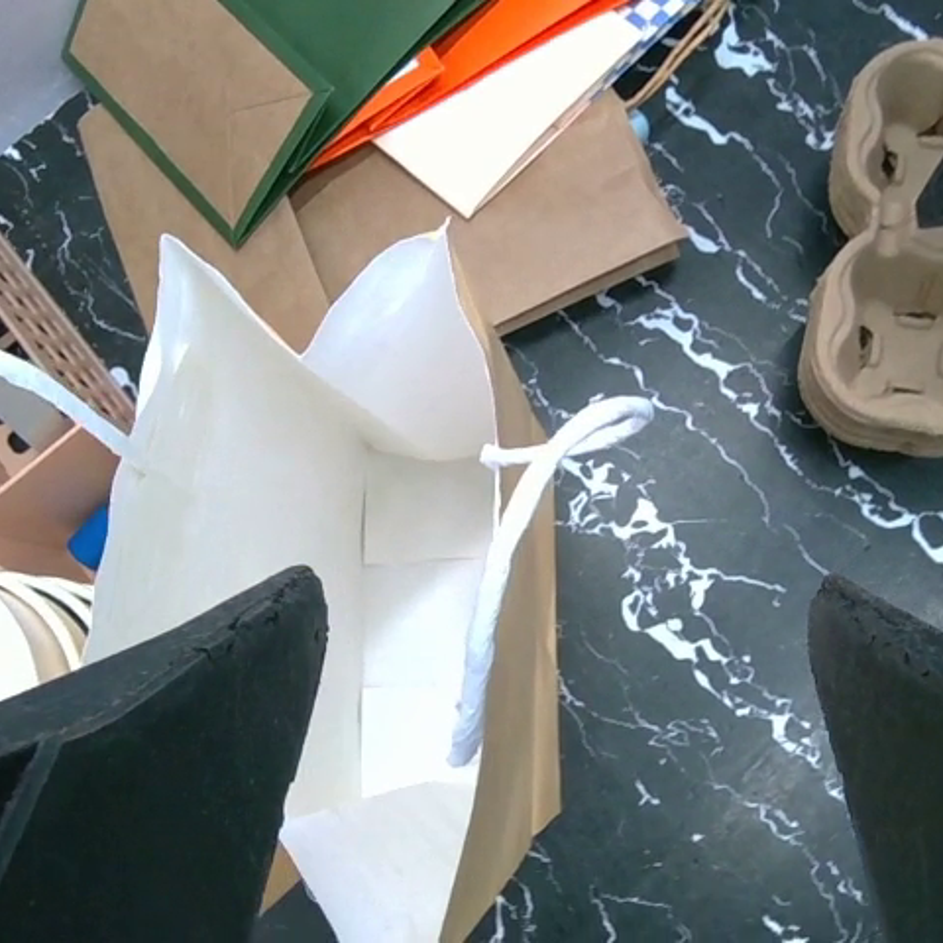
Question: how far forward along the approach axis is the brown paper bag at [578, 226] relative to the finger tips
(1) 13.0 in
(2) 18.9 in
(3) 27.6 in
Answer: 1

